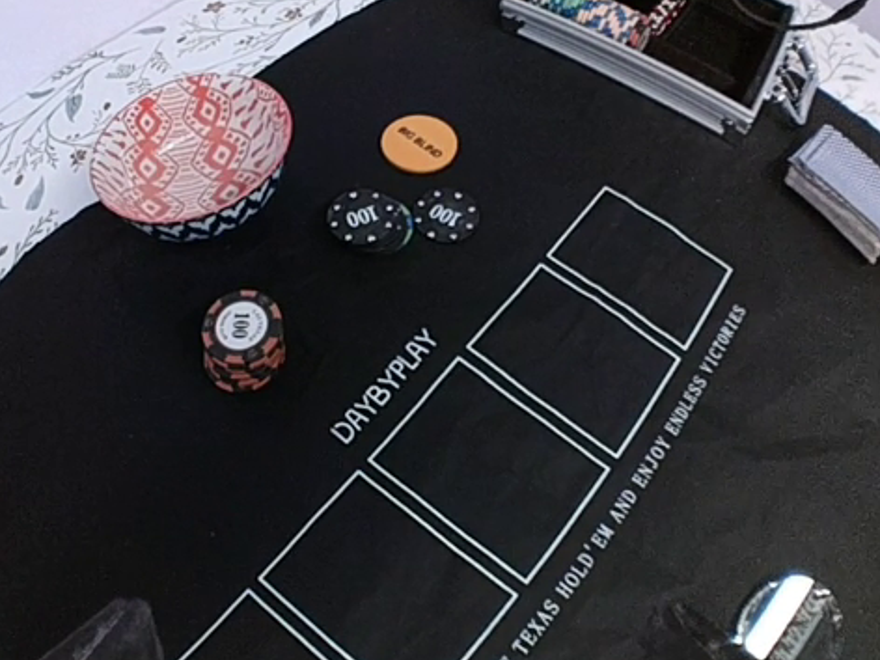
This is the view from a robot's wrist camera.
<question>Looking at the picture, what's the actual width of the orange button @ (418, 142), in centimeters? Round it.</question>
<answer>About 5 centimeters.</answer>
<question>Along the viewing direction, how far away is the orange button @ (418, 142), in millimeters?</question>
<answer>I'd say 394 millimeters.</answer>
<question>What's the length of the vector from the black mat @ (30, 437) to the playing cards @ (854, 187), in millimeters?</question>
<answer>Straight line: 531 millimeters.</answer>
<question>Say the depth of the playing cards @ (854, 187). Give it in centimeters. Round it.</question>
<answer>Close to 35 centimeters.</answer>
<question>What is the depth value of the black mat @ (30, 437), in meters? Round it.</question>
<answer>Around 0.30 meters.</answer>
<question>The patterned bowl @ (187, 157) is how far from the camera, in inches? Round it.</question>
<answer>Estimated at 15 inches.</answer>
